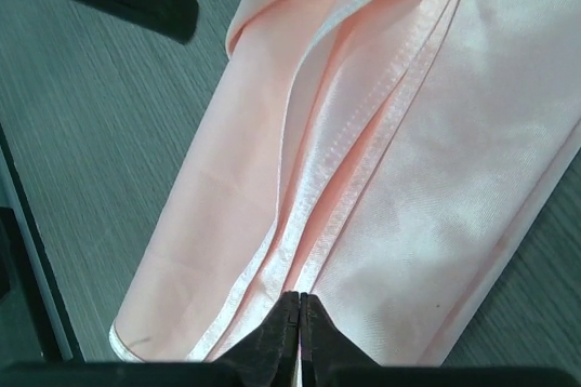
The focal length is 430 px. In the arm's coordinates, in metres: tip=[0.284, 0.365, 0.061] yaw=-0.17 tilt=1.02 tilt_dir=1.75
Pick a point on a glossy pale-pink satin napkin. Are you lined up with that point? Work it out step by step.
Glossy pale-pink satin napkin: pixel (386, 138)
Going straight down, the gripper lands at: (341, 299)
Offset right in the picture ~ 0.021 m
Offset up in the picture ~ 0.067 m
Picture right, in the arm's axes = (cos(yaw), sin(yaw)) = (cos(-0.17), sin(-0.17)) = (0.986, -0.169)
Picture up, in the arm's axes = (-sin(yaw), cos(yaw)) = (0.169, 0.986)
Move = offset right * picture right + offset up * picture up = 0.021 * (0.986, -0.169) + 0.067 * (0.169, 0.986) = (0.032, 0.063) m
Target = tip + move = (0.284, 0.365) + (0.032, 0.063) = (0.316, 0.428) m
Length of the move = sqrt(0.032**2 + 0.063**2) = 0.071 m
Lined up (within 0.02 m)? 0.071 >= 0.02, so no
